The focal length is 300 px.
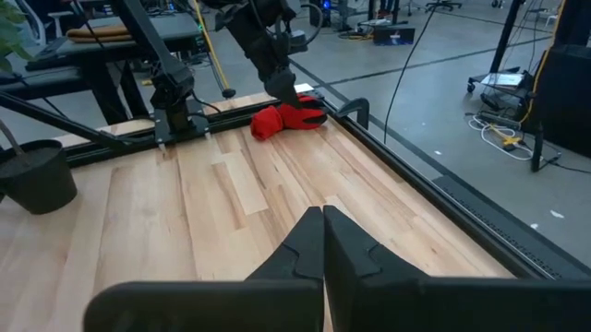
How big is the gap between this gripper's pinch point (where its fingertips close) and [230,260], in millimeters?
361

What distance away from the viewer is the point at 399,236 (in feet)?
1.49

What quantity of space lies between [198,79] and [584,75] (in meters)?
3.34

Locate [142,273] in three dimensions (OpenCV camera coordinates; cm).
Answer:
(-21.6, 15.2, 42.8)

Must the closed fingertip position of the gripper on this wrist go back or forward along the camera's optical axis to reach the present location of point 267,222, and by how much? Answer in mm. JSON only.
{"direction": "forward", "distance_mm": 383}

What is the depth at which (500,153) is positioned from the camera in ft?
6.59

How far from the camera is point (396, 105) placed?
8.919ft

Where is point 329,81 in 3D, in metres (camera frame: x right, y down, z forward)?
(0.407, -0.959, 3.315)

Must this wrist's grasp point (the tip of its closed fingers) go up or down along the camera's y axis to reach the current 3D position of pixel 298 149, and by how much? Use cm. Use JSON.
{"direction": "up", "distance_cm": 5.8}

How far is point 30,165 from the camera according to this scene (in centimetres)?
50.0

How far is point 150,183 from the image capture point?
596mm

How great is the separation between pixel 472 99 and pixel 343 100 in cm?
116.2

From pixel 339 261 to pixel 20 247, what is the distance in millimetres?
616

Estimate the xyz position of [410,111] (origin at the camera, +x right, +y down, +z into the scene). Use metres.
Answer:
(1.034, -0.499, 2.613)

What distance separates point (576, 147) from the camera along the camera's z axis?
1.94m

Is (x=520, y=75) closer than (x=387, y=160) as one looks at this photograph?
No

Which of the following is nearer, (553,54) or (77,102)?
(553,54)

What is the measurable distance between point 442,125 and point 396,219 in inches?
86.05

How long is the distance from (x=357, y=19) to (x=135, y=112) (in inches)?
192.55

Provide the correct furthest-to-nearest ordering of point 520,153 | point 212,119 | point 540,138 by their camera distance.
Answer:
point 520,153, point 540,138, point 212,119

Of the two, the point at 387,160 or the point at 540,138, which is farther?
the point at 540,138

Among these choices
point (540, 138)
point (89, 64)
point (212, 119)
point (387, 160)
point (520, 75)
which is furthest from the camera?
point (520, 75)

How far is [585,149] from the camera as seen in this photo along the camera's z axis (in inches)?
74.74

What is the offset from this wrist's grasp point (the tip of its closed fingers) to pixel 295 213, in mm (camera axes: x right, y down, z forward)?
(-5, 58, 396)

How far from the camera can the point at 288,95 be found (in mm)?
582

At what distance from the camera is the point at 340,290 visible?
0.253 feet

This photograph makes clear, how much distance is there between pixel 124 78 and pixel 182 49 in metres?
0.46
